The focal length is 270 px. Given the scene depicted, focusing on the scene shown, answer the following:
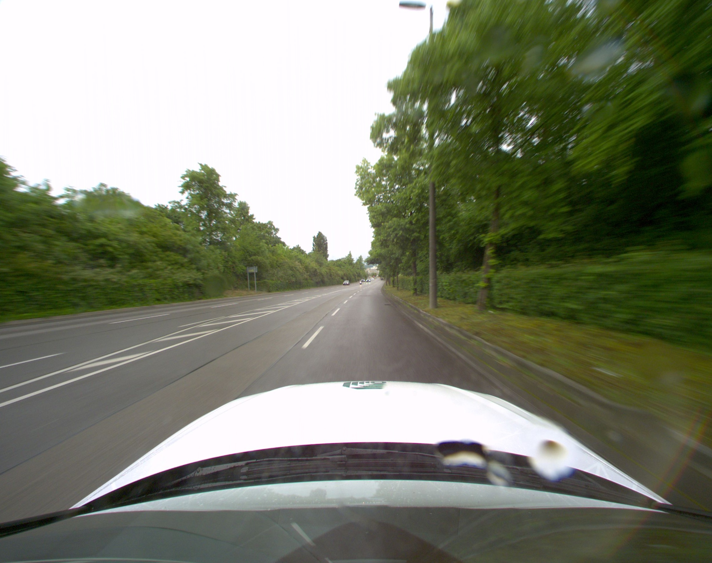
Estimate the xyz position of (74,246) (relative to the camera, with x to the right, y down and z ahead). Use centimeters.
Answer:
(-1417, -163, 1316)

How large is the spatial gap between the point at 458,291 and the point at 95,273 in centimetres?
1773

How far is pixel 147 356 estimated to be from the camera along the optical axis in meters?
5.43

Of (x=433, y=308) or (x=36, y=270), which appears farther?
(x=36, y=270)

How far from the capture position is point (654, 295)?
3563 mm

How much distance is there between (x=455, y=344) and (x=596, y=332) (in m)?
2.33

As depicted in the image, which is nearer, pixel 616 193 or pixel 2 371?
pixel 2 371

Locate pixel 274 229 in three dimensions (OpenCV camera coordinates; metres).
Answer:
(-21.49, -12.27, 66.38)

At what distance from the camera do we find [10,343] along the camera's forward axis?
6.62 meters

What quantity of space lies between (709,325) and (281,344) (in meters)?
7.02

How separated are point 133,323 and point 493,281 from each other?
12.5 m

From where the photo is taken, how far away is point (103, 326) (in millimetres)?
9095

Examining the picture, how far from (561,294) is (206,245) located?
30.7m

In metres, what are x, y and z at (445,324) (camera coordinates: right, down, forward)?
(2.35, 1.23, 7.43)

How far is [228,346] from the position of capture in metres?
6.29

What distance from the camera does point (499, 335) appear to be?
5.34 meters

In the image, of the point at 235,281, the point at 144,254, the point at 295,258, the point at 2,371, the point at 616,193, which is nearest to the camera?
the point at 2,371

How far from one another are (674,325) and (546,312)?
2357mm

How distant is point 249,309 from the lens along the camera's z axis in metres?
14.2

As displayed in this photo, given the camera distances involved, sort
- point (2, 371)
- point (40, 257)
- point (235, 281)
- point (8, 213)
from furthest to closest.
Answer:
point (235, 281) > point (40, 257) > point (8, 213) > point (2, 371)

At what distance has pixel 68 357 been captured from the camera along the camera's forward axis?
5354mm

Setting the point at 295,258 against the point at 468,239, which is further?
the point at 295,258

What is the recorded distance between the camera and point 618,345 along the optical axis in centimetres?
375
